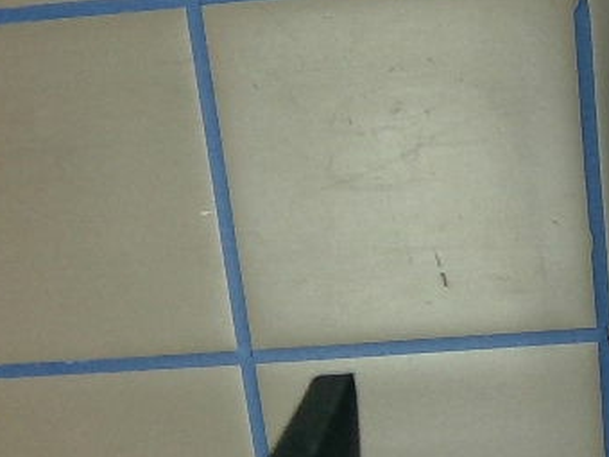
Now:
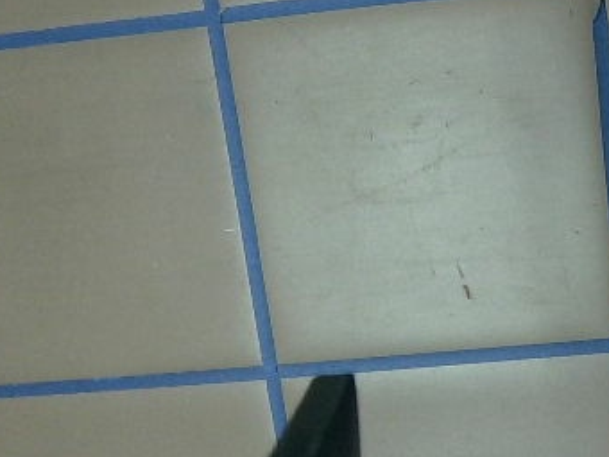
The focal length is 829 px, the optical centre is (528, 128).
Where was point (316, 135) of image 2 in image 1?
[294, 120]
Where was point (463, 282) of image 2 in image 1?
[440, 269]
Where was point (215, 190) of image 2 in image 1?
[191, 174]
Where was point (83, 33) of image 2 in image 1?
[59, 12]
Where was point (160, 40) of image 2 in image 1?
[137, 21]
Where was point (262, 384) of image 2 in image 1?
[236, 369]
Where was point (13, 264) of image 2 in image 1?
out of view
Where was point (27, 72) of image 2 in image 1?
[1, 51]
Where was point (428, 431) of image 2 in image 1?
[403, 418]
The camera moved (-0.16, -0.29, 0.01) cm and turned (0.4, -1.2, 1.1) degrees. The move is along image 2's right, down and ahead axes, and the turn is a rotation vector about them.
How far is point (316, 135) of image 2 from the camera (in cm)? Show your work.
Same point in image 1: (294, 120)
Lens distortion: small
Without the rotation = (294, 120) rotated by (-0.4, 1.2, -1.1) degrees = (313, 130)
Parallax in y = 130 - 135 = -5 px, too small to triangulate
Depth ≈ 53.6 cm
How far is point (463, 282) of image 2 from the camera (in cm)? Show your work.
Same point in image 1: (440, 269)
Lens distortion: small
Without the rotation = (440, 269) rotated by (-0.4, 1.2, -1.1) degrees = (460, 276)
Parallax in y = 276 - 282 = -6 px, too small to triangulate
Depth ≈ 54.6 cm
